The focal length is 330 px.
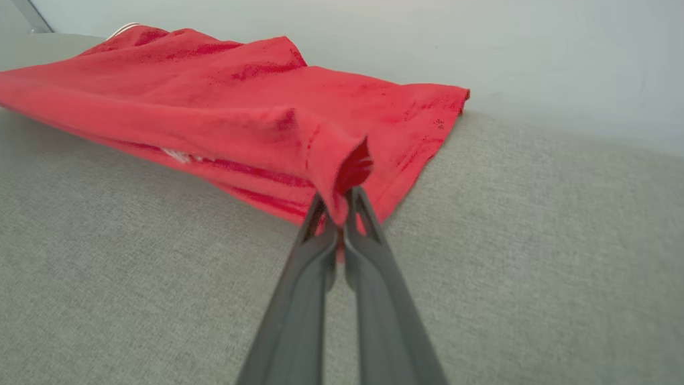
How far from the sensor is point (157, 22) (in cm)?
58.0

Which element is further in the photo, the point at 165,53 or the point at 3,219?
the point at 165,53

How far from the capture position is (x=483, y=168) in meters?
0.248

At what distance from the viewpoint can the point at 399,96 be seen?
11.99 inches

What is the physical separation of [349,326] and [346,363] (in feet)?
0.058

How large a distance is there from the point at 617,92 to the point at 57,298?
0.564m

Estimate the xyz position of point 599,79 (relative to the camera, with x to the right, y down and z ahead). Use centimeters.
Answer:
(30.2, -13.2, 37.1)

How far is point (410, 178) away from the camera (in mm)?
241

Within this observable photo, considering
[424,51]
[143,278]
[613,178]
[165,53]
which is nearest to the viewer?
[143,278]

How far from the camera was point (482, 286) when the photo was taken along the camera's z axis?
193mm

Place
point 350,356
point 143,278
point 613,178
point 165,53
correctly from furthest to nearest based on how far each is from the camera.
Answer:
point 165,53 > point 613,178 > point 143,278 > point 350,356

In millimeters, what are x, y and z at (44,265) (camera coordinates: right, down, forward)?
(-200, 50, 212)

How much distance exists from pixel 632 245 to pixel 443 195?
119 mm

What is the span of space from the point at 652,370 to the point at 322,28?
48.0cm

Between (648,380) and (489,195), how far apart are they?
0.414ft

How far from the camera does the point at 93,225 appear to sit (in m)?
0.229

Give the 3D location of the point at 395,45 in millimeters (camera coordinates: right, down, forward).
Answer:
(74, -201, 437)

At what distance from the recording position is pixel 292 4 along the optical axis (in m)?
0.449

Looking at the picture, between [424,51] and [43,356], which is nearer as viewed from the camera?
[43,356]

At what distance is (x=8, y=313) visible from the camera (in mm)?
194

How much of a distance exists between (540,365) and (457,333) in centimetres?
4.2

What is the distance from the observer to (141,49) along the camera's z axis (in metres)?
0.340
